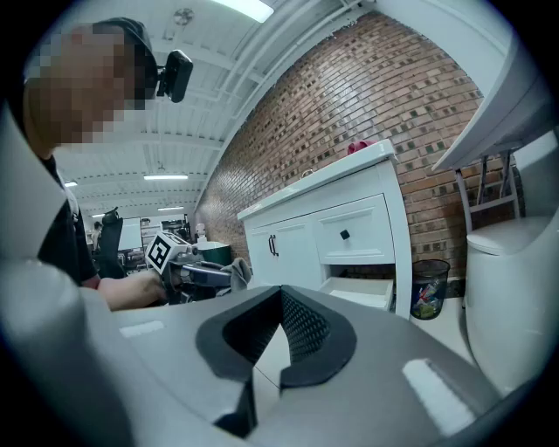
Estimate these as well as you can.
What is the distance between the camera and the spot at (174, 204) in feet?
Answer:
13.2 ft
Say the depth of the spot at (334, 247). In feet, please.
Answer:
1.6 ft
Quick one: depth of the spot at (211, 219) in feet?
Answer:
11.3 ft
Estimate the depth separation of the spot at (264, 109) relative to the spot at (321, 257). In feet, please.
Answer:
2.9 ft
How far are the spot at (383, 132) and the spot at (264, 109) from each other in feet?
Answer:
4.9 ft
Which is the closer of the two, the spot at (383, 132) or the spot at (268, 177)?
Answer:
the spot at (383, 132)
Using depth, how far is the spot at (211, 219) from the spot at (321, 257) in feet?
Answer:
11.8 ft
